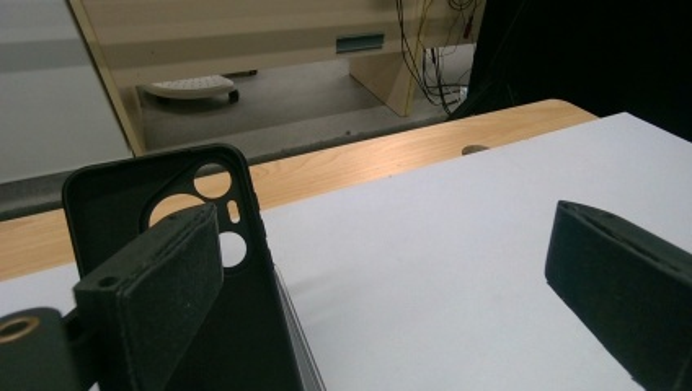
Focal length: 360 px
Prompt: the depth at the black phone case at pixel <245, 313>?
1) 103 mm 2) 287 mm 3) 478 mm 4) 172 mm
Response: 4

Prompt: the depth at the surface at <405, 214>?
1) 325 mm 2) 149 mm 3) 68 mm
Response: 1

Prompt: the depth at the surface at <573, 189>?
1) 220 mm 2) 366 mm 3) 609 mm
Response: 2

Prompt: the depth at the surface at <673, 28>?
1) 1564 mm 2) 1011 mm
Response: 2

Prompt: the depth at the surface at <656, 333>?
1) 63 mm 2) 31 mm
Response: 1

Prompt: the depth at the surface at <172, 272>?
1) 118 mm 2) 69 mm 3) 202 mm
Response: 2

